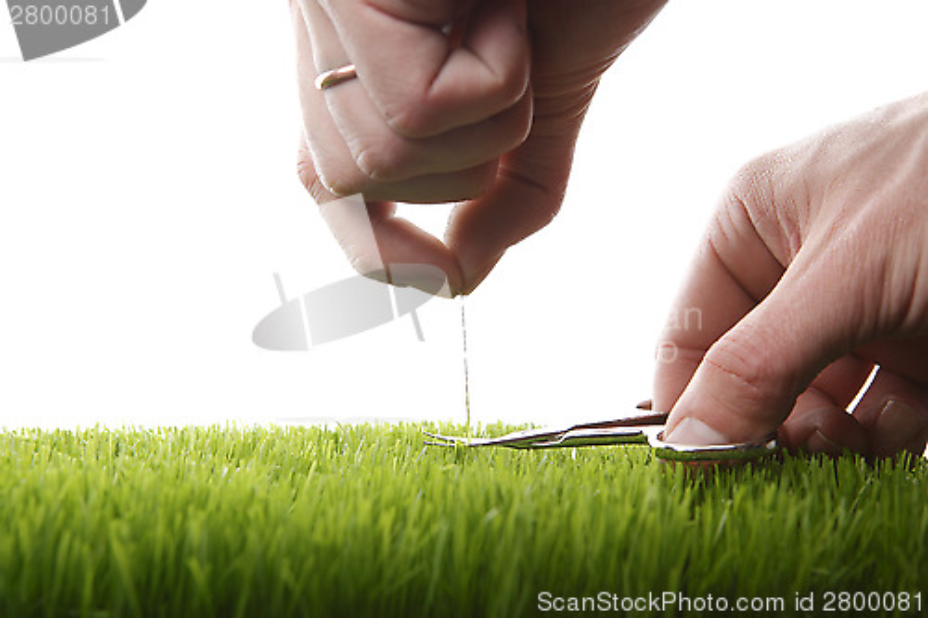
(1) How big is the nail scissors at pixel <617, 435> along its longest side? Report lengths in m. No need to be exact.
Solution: 0.09
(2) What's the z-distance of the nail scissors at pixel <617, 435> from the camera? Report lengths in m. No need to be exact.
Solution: 0.30
